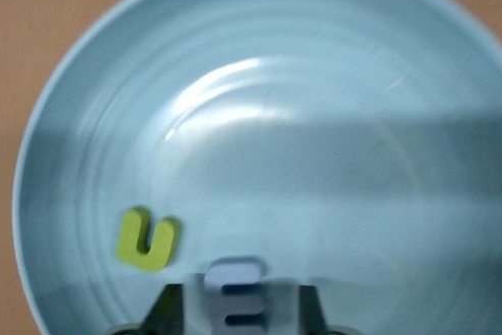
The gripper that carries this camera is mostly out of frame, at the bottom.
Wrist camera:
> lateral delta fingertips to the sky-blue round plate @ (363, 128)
right 4.9 cm
